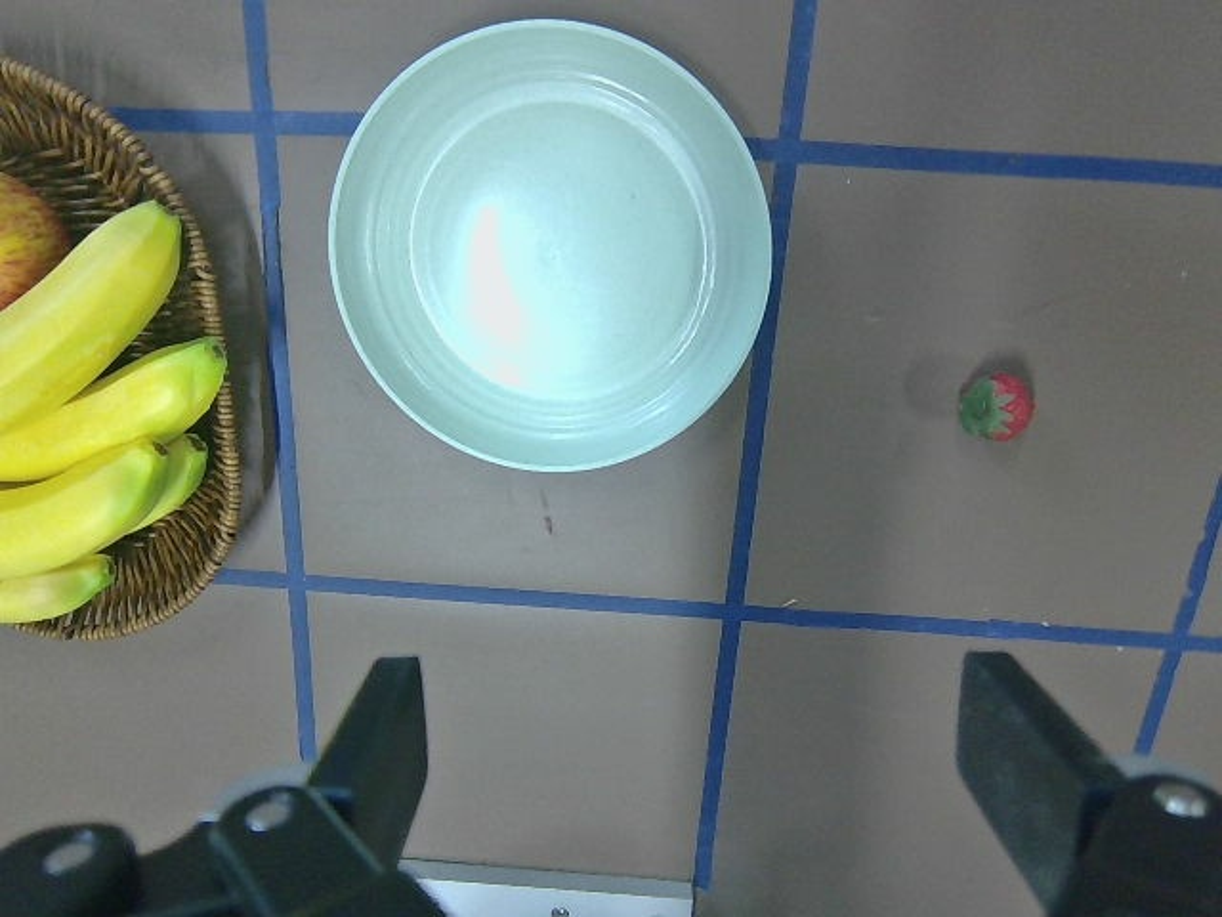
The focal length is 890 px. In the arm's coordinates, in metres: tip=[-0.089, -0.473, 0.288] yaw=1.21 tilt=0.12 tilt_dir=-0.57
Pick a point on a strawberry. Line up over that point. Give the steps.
Strawberry: pixel (995, 405)
Where the gripper would land: (677, 349)
Error right in the image ≈ 0.144 m
Error up in the image ≈ -0.026 m
Image right, in the arm's axes = (cos(yaw), sin(yaw)) = (cos(1.21), sin(1.21)) = (0.353, 0.936)
Image up, in the arm's axes = (-sin(yaw), cos(yaw)) = (-0.936, 0.353)
Move = error right × image right + error up × image up = 0.144 × (0.353, 0.936) + (-0.026) × (-0.936, 0.353) = (0.075, 0.126) m
Target = tip + move = (-0.089, -0.473) + (0.075, 0.126) = (-0.014, -0.347) m
Length of the move = √(0.075² + 0.126²) = 0.147 m
Lined up before moving (within 0.02 m)? 0.147 ≥ 0.02, so no
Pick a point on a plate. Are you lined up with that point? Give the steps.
Plate: pixel (548, 237)
Where the gripper would land: (677, 349)
Error right in the image ≈ -0.059 m
Error up in the image ≈ 0.051 m
Image right, in the arm's axes = (cos(yaw), sin(yaw)) = (cos(1.21), sin(1.21)) = (0.353, 0.936)
Image up, in the arm's axes = (-sin(yaw), cos(yaw)) = (-0.936, 0.353)
Move = error right × image right + error up × image up = -0.059 × (0.353, 0.936) + 0.051 × (-0.936, 0.353) = (-0.069, -0.037) m
Target = tip + move = (-0.089, -0.473) + (-0.069, -0.037) = (-0.158, -0.510) m
Length of the move = √((-0.069)² + (-0.037)²) = 0.078 m
Lined up (within 0.02 m)? 0.078 ≥ 0.02, so no
